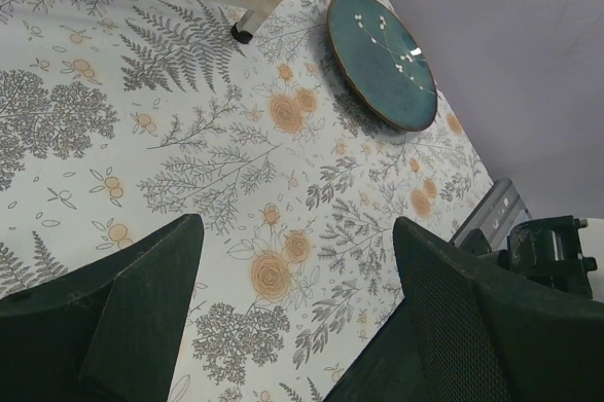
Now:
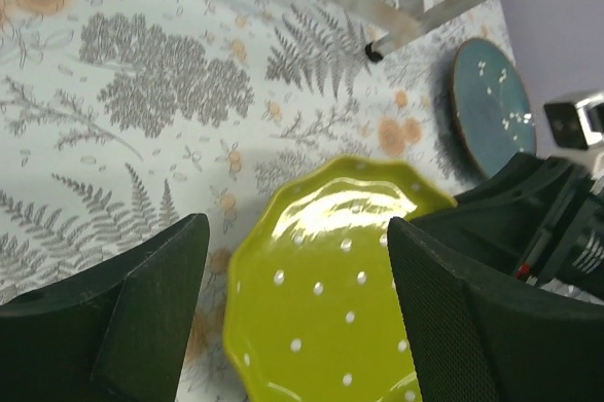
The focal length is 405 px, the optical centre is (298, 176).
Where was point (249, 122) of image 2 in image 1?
[119, 142]
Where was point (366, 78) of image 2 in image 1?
[241, 61]
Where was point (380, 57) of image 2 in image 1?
[249, 36]
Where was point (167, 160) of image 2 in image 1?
[29, 210]
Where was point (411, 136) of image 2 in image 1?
[306, 106]
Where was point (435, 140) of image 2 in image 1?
[333, 102]
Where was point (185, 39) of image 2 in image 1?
[13, 73]
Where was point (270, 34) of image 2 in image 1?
[116, 43]
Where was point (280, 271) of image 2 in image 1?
hidden
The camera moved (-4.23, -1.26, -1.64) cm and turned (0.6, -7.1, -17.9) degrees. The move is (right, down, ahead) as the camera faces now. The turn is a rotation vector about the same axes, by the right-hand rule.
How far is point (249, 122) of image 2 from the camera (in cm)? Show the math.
Same point in image 1: (119, 142)
Lens distortion: small
With the camera's turn undone = (119, 142) rotated by (-0.6, 7.1, 17.9) degrees = (193, 104)
Disparity in x = 193 − 249 = -56 px
Pixels from centre = 193 − 298 = -105 px
Depth = (focal length × move right − pixels from centre × move ahead) / disparity = (405 × (-4.23) − (-105) × (-1.64)) / (-56) = (-1713.15 − 172.2) / (-56) = -1885.35 / (-56) = 33.7 cm
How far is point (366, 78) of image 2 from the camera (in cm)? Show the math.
Same point in image 1: (241, 61)
Lens distortion: small
With the camera's turn undone = (241, 61) rotated by (-0.6, 7.1, 17.9) degrees = (328, 62)
Disparity in x = 328 − 366 = -38 px
Pixels from centre = 328 − 298 = 30 px
Depth = (focal length × move right − pixels from centre × move ahead) / disparity = (405 × (-4.23) − 30 × (-1.64)) / (-38) = (-1713.15 − (-49.2)) / (-38) = -1663.95 / (-38) = 43.8 cm
